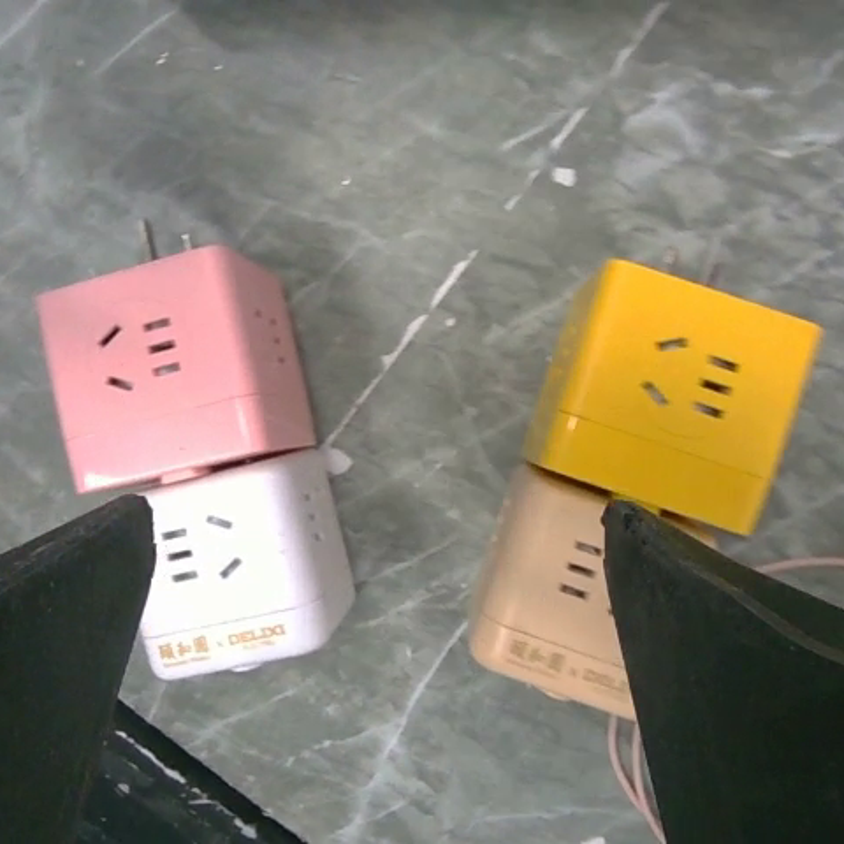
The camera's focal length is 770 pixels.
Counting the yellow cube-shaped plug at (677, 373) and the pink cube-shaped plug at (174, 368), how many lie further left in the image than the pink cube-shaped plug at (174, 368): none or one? None.
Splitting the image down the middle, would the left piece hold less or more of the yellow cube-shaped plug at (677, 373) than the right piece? Less.
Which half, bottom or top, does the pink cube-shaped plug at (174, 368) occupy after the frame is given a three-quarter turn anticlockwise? Top.
